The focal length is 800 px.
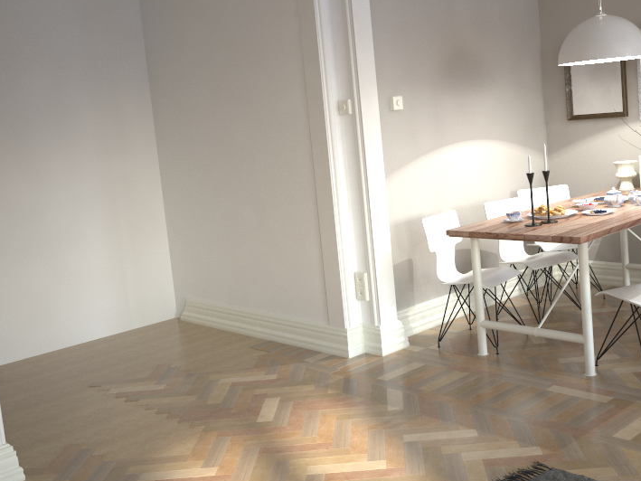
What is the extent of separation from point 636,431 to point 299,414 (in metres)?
1.57

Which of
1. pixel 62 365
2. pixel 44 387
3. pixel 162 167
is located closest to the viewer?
pixel 44 387

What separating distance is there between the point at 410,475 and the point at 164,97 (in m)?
3.72

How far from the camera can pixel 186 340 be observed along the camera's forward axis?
222 inches

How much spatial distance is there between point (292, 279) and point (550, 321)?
1686 mm

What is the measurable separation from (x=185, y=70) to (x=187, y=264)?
145 centimetres

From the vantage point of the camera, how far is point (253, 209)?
17.6ft

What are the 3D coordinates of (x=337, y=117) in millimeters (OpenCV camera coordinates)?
(102, -729, 4713)

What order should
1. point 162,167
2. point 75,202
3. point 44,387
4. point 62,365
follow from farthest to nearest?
point 162,167 → point 75,202 → point 62,365 → point 44,387

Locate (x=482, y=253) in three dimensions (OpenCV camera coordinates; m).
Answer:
(1.16, 0.09, 5.68)

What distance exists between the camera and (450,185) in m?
5.42

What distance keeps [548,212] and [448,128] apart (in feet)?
4.06

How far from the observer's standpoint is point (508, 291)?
5.83m

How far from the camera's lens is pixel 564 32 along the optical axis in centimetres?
587

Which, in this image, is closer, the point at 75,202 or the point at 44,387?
the point at 44,387

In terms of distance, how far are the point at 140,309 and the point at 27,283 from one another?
883 millimetres

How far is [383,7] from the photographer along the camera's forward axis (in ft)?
16.1

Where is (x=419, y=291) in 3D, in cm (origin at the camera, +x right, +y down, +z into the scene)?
(65, 34, 526)

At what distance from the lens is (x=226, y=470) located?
11.3ft

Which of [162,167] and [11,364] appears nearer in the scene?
[11,364]

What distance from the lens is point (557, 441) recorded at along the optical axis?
335 cm

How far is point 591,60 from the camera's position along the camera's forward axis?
4.44 m

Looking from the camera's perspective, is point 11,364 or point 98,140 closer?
point 11,364
